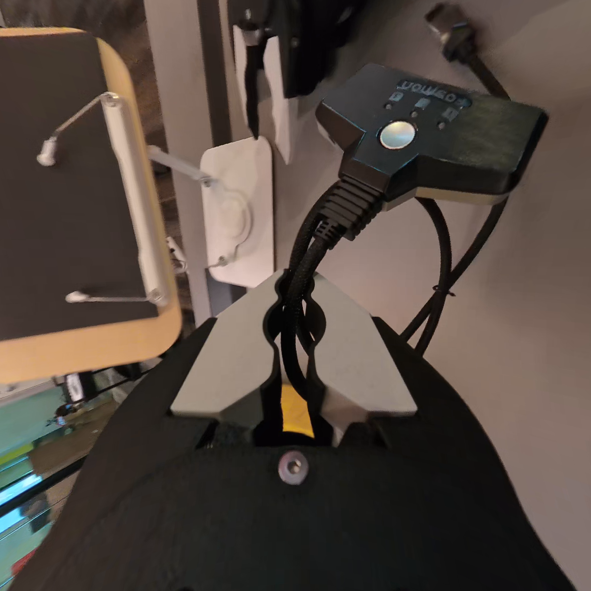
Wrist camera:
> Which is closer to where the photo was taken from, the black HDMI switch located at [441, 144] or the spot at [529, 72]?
the black HDMI switch located at [441, 144]
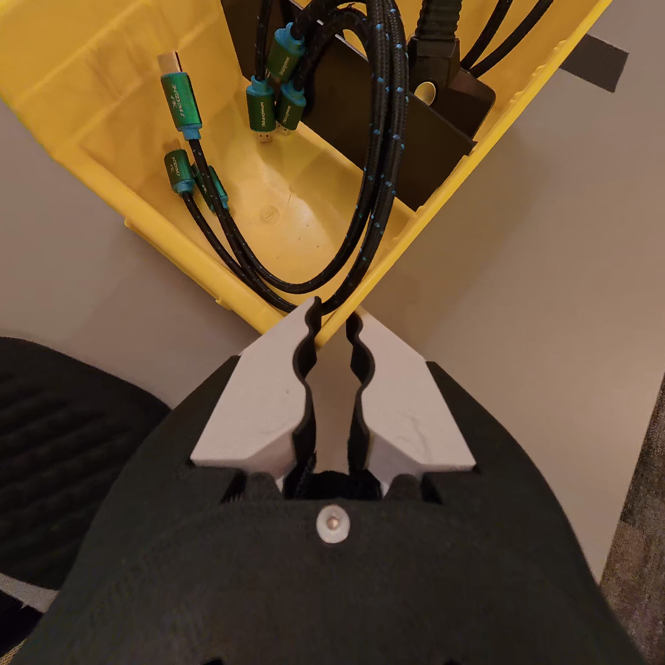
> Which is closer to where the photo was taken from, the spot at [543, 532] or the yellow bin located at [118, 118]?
the spot at [543, 532]
